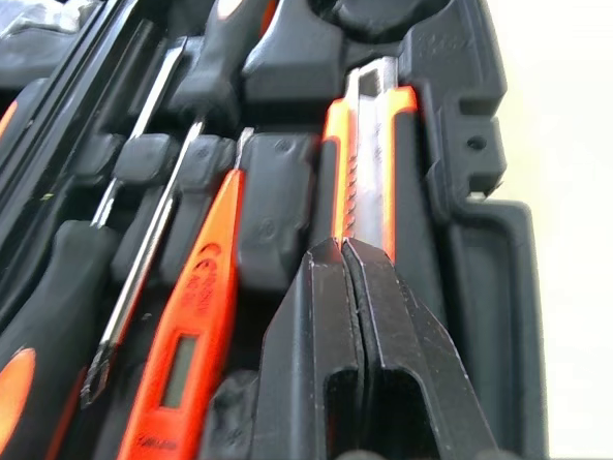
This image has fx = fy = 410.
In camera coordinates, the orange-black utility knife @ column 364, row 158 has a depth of 124 mm.
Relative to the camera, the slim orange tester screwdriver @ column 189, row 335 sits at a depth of 100 mm.
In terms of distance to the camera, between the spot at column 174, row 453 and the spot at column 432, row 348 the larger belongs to the spot at column 174, row 453.
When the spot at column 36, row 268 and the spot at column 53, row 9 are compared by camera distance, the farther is the spot at column 53, row 9.
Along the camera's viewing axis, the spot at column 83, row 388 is 105 mm out.
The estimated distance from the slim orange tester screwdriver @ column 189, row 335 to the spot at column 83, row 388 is 33 mm.
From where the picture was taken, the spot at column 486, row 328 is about 89 mm away.
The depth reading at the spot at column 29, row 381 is 98 mm.
